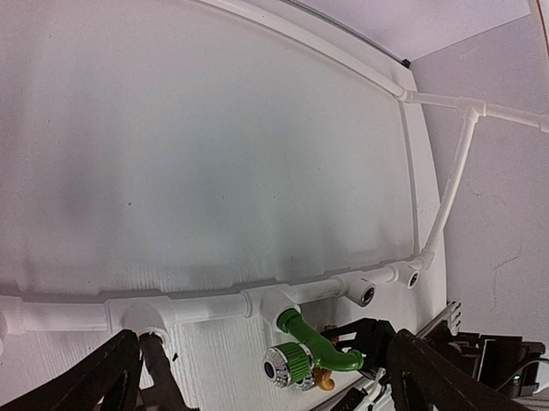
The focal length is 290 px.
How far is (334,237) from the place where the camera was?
0.440 m

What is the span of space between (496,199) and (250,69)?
68.5 centimetres

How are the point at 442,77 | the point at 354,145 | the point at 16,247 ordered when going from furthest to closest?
the point at 442,77 → the point at 354,145 → the point at 16,247

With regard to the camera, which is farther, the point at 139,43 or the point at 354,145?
the point at 354,145

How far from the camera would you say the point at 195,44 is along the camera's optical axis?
0.342 m

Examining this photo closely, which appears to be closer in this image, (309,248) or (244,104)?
(244,104)

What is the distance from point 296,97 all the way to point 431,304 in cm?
59.2

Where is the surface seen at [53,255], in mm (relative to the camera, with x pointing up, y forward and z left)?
(-53, 223, 203)

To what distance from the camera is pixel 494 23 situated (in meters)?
0.515

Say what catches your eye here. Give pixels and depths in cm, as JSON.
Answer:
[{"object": "green faucet", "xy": [322, 351], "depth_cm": 23.9}]

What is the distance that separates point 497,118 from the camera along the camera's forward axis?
1.905 ft

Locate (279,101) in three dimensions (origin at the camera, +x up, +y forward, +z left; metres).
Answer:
(0.145, 0.413, -0.018)

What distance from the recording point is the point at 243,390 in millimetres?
314

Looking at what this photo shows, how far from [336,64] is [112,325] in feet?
1.803

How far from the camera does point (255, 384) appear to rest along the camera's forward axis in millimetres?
324

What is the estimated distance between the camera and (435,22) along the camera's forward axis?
0.561 meters

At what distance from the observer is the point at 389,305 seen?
51.0 cm

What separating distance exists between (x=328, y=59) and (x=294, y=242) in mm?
351
